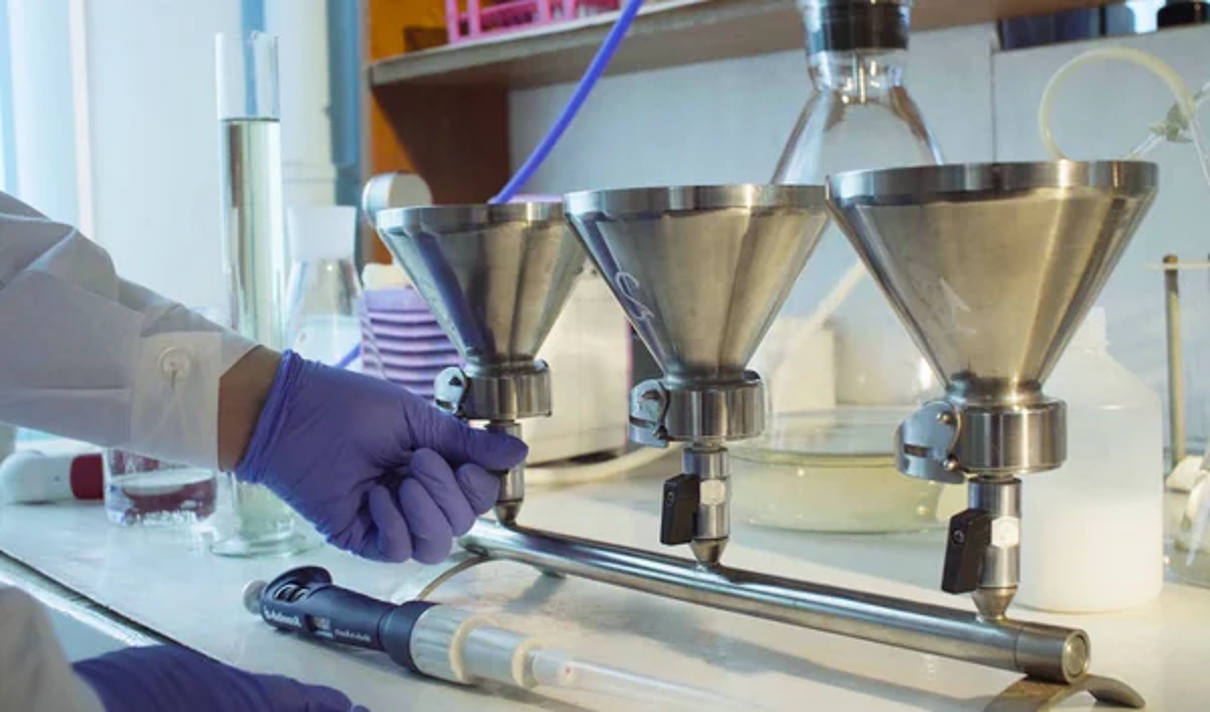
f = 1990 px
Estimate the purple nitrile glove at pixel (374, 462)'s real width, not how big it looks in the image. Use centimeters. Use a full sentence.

The purple nitrile glove at pixel (374, 462) is approximately 10.2 cm in width.

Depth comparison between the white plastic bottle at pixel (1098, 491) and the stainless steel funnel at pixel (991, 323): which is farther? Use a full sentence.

Of the two, the white plastic bottle at pixel (1098, 491) and the stainless steel funnel at pixel (991, 323), the farther is the white plastic bottle.

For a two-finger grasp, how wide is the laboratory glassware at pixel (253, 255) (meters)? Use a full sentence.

The span of the laboratory glassware at pixel (253, 255) from edge to edge is 0.042 m.

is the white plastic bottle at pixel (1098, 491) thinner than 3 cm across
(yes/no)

no

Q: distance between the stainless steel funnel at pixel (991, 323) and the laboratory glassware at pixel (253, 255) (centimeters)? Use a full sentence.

Measured point to point, the stainless steel funnel at pixel (991, 323) and the laboratory glassware at pixel (253, 255) are 59.5 cm apart.

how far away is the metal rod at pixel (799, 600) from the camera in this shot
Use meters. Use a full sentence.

Along the camera's viewing axis, the metal rod at pixel (799, 600) is 1.065 m out.

